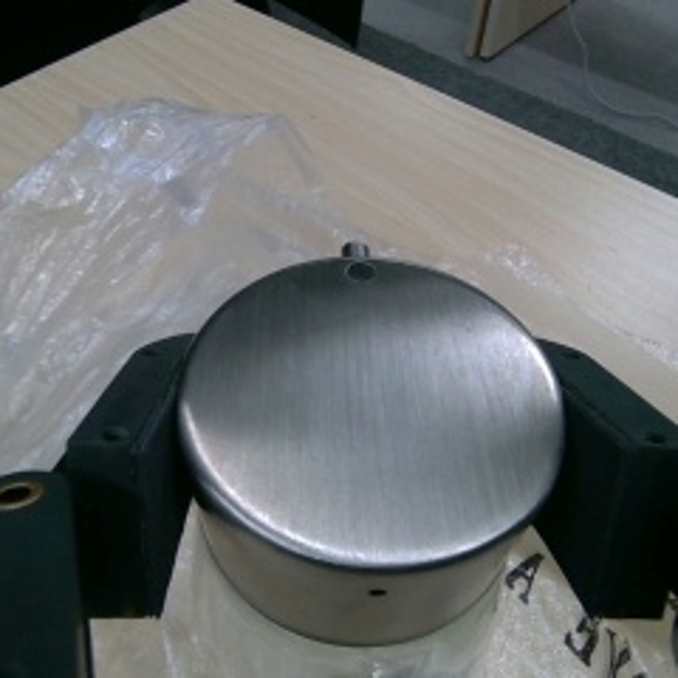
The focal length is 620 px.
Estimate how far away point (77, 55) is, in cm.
44.2
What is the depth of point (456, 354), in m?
0.079
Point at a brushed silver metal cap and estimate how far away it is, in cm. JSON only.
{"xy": [371, 396], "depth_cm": 7.5}
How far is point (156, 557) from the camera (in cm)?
7.3
